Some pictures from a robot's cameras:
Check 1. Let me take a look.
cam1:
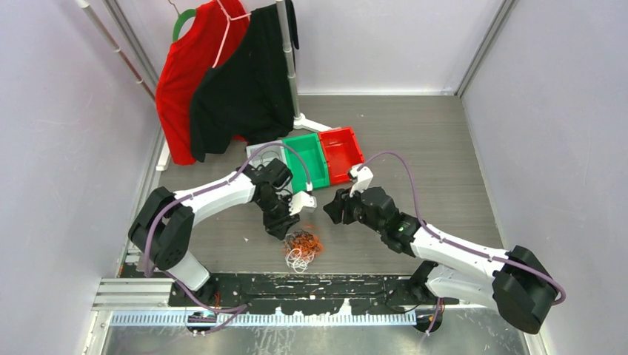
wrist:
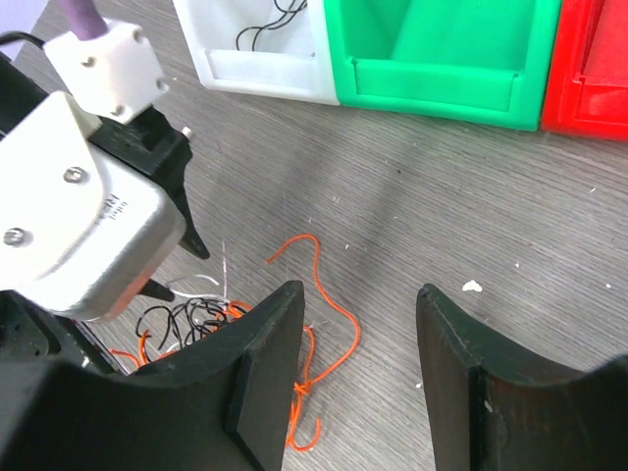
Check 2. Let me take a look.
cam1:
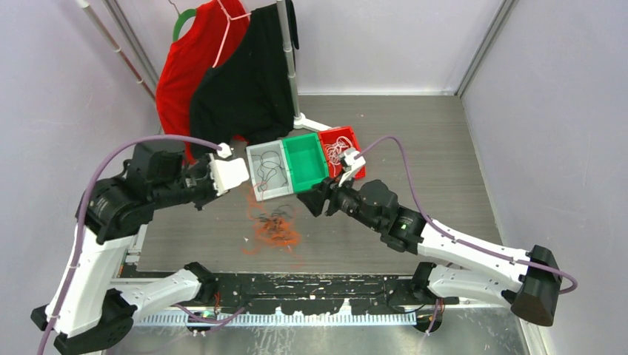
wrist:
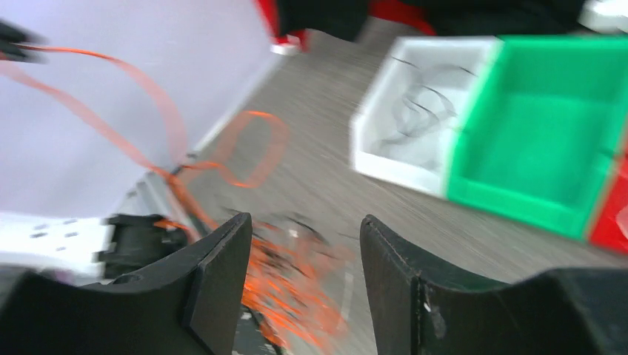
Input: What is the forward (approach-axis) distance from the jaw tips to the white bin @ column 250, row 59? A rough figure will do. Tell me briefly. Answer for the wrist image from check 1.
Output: 0.19 m more.
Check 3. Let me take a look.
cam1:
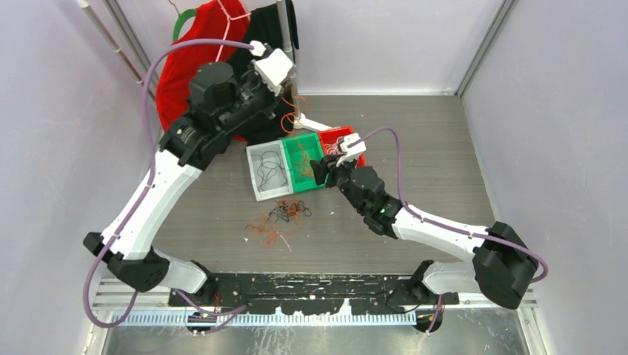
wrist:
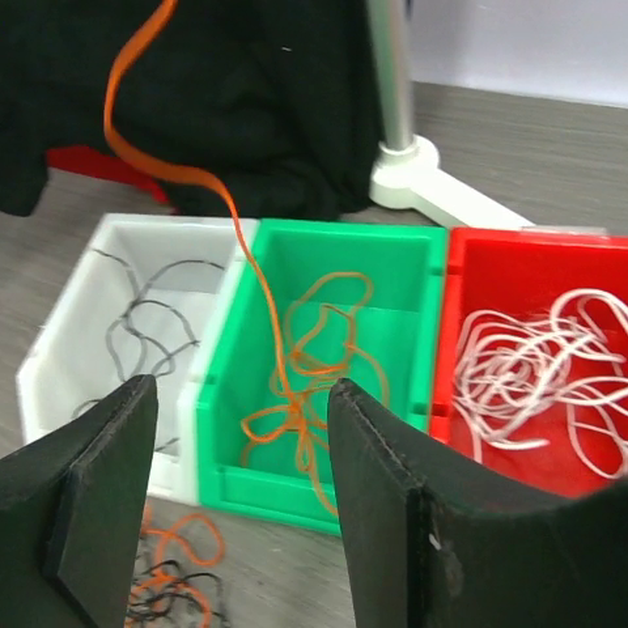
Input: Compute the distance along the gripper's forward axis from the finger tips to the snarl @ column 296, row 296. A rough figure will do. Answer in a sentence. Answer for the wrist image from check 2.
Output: It's 0.07 m.
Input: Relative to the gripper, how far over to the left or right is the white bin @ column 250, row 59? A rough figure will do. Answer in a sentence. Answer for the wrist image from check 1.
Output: That's 0.07 m left.
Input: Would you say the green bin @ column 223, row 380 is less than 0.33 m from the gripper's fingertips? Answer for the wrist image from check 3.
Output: yes
